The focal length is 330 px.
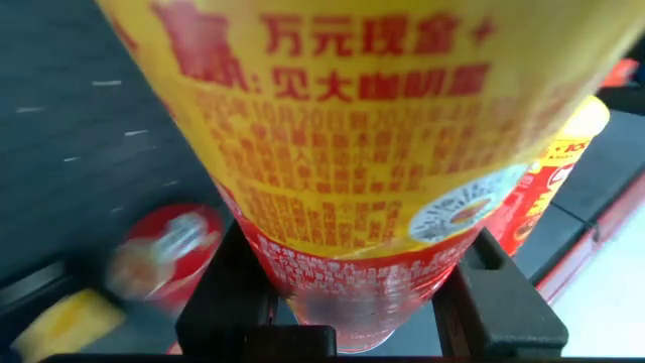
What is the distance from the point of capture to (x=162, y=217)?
0.329 metres

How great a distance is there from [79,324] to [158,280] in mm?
137

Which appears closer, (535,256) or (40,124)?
(40,124)

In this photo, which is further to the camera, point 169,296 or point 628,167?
point 628,167

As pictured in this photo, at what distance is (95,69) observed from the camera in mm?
256

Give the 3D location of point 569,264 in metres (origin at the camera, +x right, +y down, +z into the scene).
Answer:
(0.314, 0.097, 0.418)

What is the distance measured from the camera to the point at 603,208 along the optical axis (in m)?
0.455

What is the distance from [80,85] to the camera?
25.6 centimetres

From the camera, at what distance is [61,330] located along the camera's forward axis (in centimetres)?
32.7

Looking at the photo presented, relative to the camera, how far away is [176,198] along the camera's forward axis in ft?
1.251

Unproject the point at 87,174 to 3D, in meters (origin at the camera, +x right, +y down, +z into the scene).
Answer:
(-0.217, -0.012, 0.301)

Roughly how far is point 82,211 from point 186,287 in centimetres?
13.1

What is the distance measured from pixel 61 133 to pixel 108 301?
19.5cm

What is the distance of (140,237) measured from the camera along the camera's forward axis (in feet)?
1.029

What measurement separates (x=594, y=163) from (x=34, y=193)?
2.361ft

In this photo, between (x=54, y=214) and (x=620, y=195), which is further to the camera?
(x=620, y=195)

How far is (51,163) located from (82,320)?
0.553 feet

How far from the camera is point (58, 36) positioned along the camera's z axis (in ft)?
0.756

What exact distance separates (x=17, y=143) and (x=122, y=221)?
12.5cm

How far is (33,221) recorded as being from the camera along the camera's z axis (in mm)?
293

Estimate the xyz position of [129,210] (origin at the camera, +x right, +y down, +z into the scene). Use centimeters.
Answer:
(-20.7, 2.3, 35.0)
